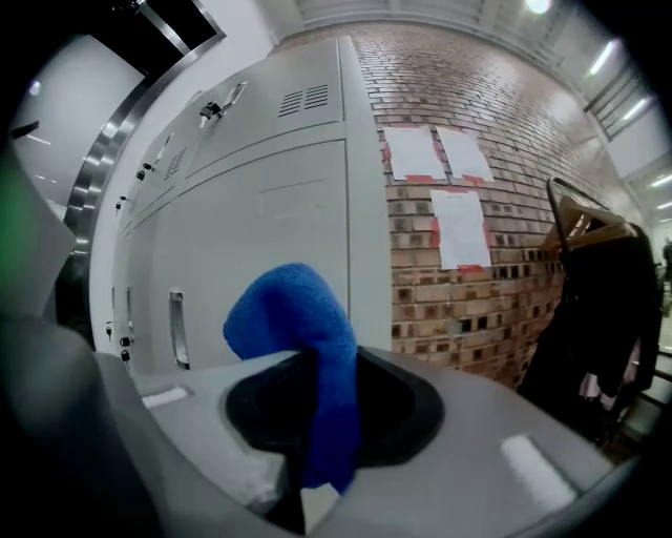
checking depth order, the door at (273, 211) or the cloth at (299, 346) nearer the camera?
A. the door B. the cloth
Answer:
B. the cloth
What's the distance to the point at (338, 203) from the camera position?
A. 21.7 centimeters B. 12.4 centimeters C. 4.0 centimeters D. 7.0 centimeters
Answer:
B. 12.4 centimeters
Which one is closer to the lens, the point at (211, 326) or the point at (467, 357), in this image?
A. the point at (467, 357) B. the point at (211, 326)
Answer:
B. the point at (211, 326)
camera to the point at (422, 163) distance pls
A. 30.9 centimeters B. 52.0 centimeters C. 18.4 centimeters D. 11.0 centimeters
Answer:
B. 52.0 centimeters
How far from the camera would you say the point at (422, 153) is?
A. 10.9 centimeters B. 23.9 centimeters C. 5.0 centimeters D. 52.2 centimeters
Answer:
D. 52.2 centimeters
